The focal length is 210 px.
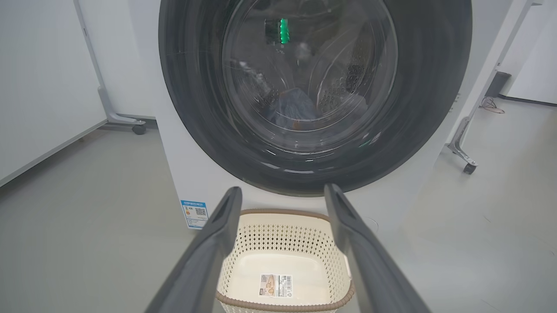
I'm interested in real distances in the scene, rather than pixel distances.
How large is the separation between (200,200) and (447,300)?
30.54 inches

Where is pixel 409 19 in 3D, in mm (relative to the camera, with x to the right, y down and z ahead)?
(194, -220, 309)

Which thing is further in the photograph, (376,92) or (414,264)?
(414,264)

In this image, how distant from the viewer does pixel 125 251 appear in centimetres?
49.4

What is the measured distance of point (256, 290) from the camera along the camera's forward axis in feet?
1.640

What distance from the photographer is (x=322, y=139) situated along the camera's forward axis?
448 mm

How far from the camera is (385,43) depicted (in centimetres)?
34.7

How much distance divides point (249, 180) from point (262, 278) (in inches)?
10.09

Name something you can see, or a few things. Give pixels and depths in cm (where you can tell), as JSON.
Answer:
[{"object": "clothes", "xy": [296, 106]}, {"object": "basket", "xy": [283, 211], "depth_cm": 54.4}]

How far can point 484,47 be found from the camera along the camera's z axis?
0.337 m

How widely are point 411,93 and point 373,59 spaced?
87 mm

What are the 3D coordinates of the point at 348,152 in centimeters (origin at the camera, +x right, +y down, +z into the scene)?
(13.9, -2.8, 42.8)

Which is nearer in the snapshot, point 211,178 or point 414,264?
point 211,178

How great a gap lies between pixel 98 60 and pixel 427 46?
129.5cm

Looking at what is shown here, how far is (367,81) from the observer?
38.7 centimetres

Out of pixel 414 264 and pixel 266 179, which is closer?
pixel 266 179

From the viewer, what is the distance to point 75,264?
439 millimetres

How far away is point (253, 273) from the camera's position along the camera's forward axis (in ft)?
1.745
